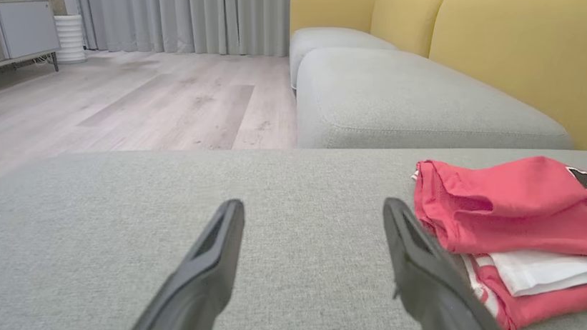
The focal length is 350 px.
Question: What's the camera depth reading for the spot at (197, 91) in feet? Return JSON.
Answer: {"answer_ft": 7.2}

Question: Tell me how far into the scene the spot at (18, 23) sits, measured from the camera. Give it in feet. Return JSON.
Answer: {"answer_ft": 7.1}

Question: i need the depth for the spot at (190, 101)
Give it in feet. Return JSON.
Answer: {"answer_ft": 6.5}

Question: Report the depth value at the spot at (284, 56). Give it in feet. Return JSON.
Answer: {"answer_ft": 11.6}

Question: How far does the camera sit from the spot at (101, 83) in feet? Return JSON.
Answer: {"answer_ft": 7.5}

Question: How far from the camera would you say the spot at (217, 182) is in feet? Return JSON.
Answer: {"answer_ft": 1.2}

